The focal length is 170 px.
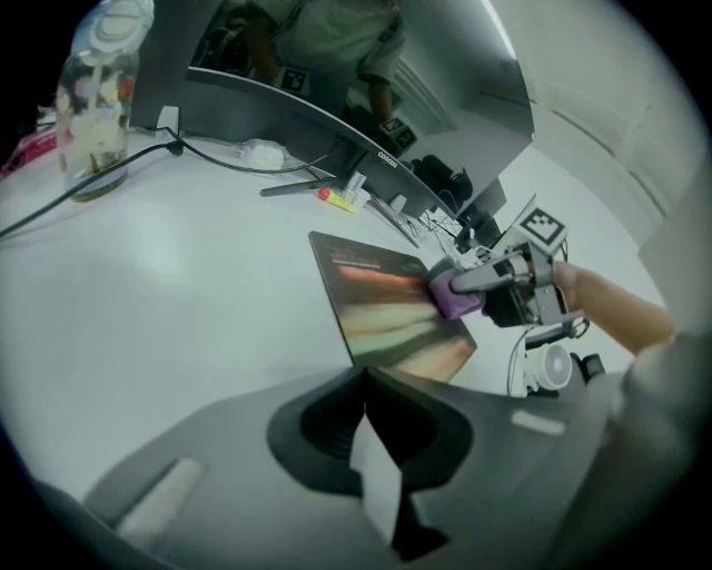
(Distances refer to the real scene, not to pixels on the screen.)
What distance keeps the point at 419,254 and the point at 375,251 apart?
0.533ft

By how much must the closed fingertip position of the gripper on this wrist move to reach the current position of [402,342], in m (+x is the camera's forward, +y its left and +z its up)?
(0.046, -0.033, -0.003)

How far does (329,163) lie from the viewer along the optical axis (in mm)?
306

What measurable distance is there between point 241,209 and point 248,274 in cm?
8.6

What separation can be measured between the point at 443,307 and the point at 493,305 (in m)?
0.09

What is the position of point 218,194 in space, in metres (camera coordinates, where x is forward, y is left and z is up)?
(0.138, 0.153, 0.098)

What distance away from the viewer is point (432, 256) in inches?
16.05

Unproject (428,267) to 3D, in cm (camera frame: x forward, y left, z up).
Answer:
(34.0, -14.7, 3.5)

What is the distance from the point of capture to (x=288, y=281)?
130mm

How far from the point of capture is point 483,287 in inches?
7.62

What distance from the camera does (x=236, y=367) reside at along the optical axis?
7.5 centimetres

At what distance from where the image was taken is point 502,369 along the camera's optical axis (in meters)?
0.26

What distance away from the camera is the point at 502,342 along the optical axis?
14.02 inches

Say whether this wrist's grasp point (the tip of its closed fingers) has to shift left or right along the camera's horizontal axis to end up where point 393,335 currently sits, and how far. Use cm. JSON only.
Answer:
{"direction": "right", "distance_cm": 2.4}

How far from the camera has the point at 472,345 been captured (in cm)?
23.6

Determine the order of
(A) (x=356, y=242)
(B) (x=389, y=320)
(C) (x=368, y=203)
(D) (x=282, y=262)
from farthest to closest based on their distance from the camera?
(C) (x=368, y=203) → (A) (x=356, y=242) → (B) (x=389, y=320) → (D) (x=282, y=262)

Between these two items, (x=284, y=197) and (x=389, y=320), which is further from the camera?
(x=284, y=197)

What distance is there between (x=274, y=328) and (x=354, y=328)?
0.06 m

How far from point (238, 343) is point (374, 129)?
1.000ft

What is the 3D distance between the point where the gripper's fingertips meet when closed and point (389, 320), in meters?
0.06

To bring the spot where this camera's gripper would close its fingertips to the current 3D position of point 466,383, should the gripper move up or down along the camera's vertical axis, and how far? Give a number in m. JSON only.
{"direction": "down", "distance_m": 0.071}

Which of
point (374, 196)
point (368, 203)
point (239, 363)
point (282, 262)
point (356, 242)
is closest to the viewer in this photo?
point (239, 363)

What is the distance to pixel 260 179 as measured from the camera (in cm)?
19.8

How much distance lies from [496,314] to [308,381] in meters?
0.28

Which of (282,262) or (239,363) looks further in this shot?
(282,262)

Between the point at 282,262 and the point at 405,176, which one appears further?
the point at 405,176

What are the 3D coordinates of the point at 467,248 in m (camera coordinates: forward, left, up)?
(0.643, -0.464, 0.152)
